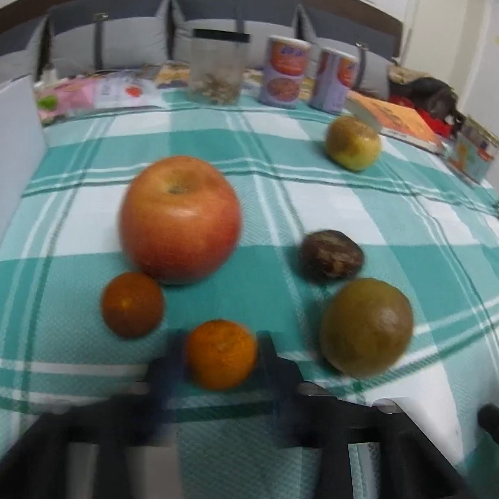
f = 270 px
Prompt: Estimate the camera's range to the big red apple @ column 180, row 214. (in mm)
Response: 112 millimetres or so.

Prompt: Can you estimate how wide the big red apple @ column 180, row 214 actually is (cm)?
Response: Approximately 6.0 centimetres.

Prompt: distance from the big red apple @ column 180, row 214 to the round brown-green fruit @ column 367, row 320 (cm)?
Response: roughly 9.2 centimetres

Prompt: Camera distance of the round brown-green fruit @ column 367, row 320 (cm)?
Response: About 9.9 centimetres from the camera.

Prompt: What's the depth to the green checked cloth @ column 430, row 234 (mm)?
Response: 202 millimetres from the camera.

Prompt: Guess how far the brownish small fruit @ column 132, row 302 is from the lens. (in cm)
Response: The camera is 11.1 centimetres from the brownish small fruit @ column 132, row 302.

